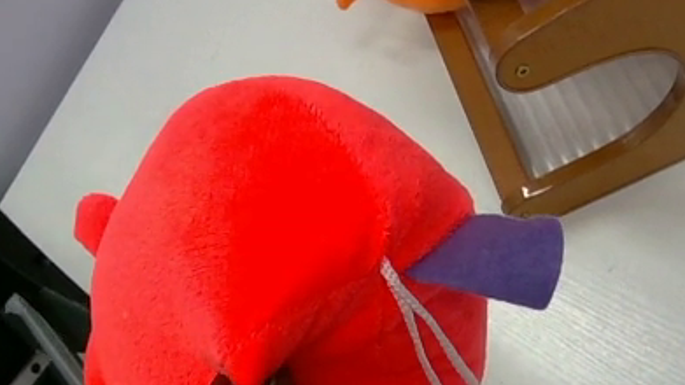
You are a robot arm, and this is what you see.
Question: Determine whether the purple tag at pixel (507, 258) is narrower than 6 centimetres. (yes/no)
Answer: yes

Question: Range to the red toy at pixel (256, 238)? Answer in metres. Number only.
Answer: 0.142

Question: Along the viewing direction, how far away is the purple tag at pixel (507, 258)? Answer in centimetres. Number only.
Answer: 14.7

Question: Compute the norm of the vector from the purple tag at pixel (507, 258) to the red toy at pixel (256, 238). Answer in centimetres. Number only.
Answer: 5.3

